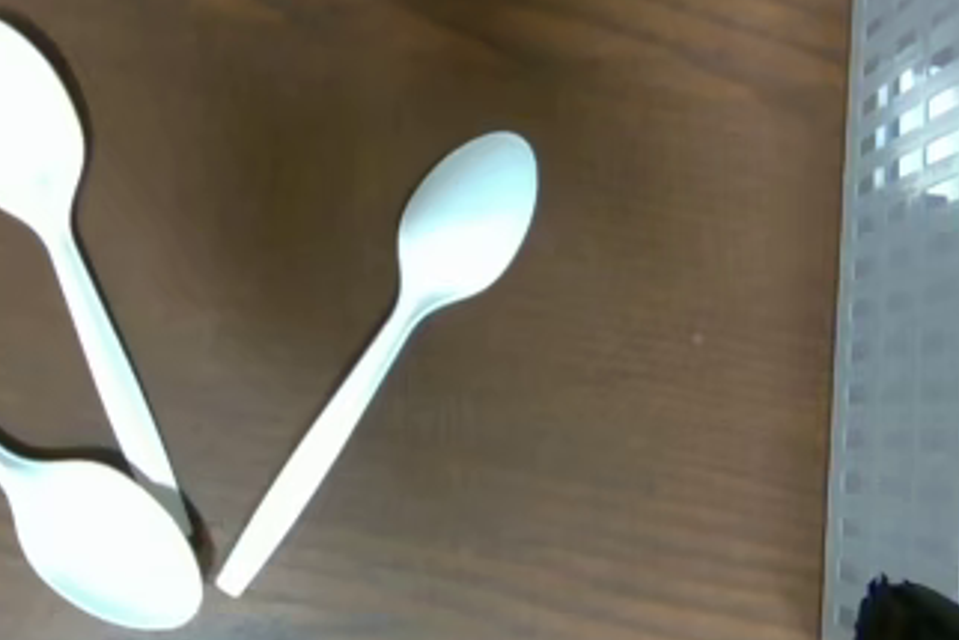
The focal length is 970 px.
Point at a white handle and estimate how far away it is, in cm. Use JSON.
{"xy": [323, 439], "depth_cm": 29.9}
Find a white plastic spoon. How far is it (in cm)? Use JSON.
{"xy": [469, 206], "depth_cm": 30.9}
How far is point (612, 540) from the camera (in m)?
0.30
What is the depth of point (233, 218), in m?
0.30
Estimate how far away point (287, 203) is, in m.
0.31
